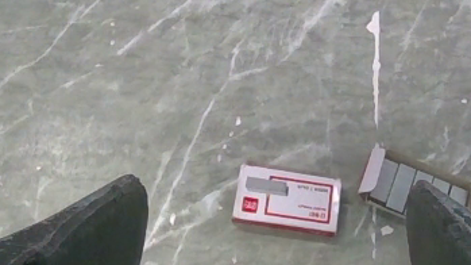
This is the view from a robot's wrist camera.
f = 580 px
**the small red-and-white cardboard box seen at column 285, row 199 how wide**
3.9 centimeters.

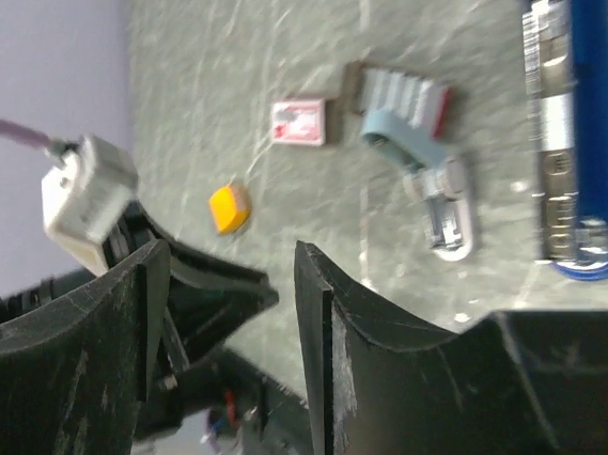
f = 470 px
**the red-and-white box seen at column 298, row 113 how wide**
3.8 centimeters.

